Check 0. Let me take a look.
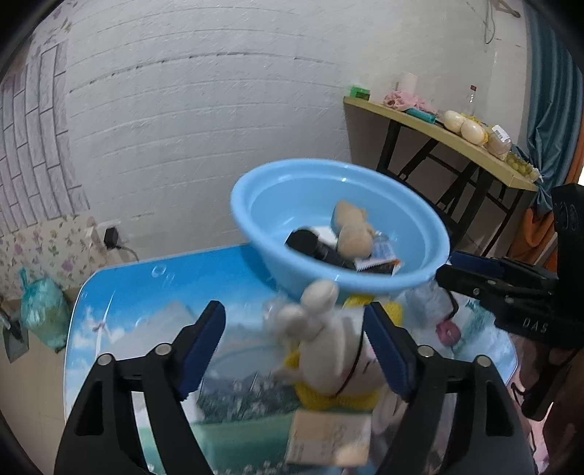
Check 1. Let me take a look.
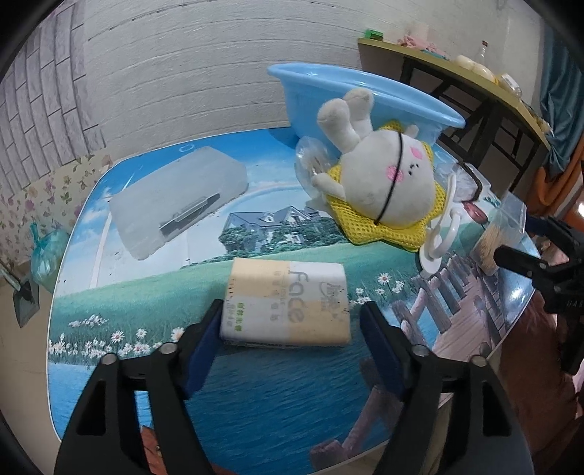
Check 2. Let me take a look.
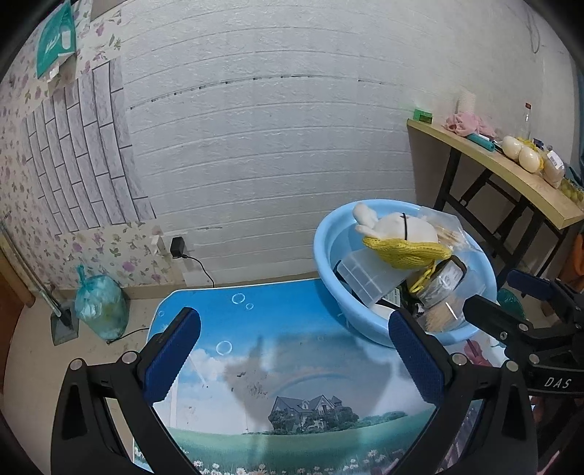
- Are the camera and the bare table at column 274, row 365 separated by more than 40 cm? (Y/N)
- N
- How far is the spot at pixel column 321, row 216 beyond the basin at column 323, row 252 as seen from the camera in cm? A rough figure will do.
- 56 cm
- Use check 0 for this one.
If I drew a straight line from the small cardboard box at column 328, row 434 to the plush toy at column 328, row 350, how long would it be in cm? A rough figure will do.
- 7 cm
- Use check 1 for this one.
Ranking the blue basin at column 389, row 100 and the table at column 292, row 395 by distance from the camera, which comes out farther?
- the blue basin
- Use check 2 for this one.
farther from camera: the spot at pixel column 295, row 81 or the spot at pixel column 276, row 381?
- the spot at pixel column 295, row 81
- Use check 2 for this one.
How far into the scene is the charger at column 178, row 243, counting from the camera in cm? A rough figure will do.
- 73 cm
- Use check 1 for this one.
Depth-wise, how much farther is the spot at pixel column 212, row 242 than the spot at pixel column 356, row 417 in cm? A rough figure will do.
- 7 cm
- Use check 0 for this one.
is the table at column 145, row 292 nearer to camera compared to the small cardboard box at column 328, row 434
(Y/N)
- N
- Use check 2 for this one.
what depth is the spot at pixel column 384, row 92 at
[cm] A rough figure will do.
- 53 cm
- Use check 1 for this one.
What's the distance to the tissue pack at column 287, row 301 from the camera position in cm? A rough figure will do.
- 11 cm
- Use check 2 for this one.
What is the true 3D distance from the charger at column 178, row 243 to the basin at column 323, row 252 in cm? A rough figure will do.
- 66 cm
